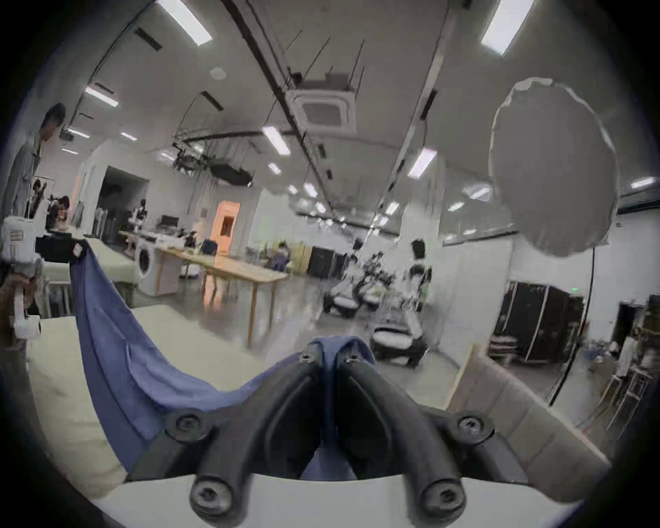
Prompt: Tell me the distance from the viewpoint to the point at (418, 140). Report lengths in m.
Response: Roughly 4.75m from the viewpoint.

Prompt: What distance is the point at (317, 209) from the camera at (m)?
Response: 8.33m, roughly.

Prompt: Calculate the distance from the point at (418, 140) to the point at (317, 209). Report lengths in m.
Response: I'd say 5.01m.

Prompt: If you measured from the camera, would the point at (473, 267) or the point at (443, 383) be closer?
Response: Going with the point at (443, 383).

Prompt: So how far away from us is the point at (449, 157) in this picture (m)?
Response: 4.96m or so.

